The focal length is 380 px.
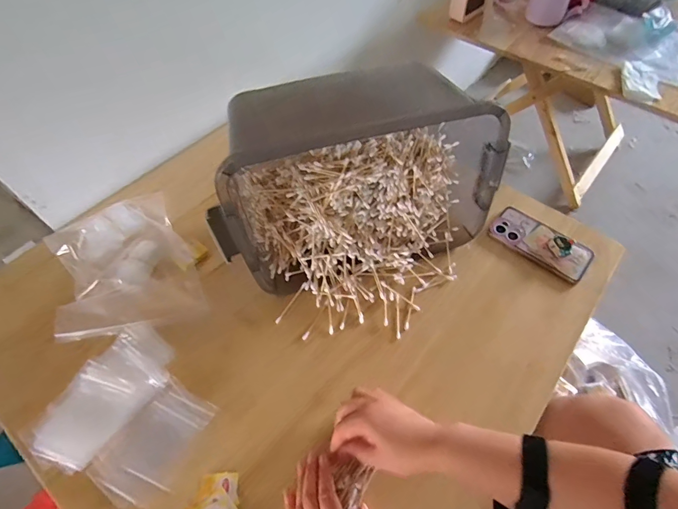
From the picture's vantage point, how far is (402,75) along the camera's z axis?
54.6 centimetres

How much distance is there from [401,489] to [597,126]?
173.0cm

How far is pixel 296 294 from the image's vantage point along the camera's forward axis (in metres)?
0.59

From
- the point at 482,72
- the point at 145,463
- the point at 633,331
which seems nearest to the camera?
the point at 145,463

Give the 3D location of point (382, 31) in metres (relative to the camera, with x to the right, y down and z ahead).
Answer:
(0.144, -0.718, 1.223)

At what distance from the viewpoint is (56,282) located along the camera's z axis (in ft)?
2.13

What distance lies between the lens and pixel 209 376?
53.9 centimetres

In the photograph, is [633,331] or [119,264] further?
[633,331]

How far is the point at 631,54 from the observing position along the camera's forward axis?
0.96 metres

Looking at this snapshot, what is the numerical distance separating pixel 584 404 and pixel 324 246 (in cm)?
40.9

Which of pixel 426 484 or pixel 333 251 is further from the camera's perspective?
pixel 333 251

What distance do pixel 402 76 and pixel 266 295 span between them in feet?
1.25

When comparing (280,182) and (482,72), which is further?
(482,72)

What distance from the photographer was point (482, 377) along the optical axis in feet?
1.64

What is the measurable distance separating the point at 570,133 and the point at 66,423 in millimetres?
2022

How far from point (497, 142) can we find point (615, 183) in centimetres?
134.9

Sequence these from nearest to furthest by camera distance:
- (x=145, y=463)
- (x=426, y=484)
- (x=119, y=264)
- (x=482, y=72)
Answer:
(x=426, y=484) < (x=145, y=463) < (x=119, y=264) < (x=482, y=72)

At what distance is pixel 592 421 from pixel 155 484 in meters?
0.52

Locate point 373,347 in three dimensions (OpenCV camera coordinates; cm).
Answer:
(5.0, 13.3, 54.2)

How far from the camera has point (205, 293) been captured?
601 millimetres

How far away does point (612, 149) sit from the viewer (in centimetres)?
155.2

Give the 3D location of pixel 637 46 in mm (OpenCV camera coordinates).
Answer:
(838, -586, 995)

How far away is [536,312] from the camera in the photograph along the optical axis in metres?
0.55
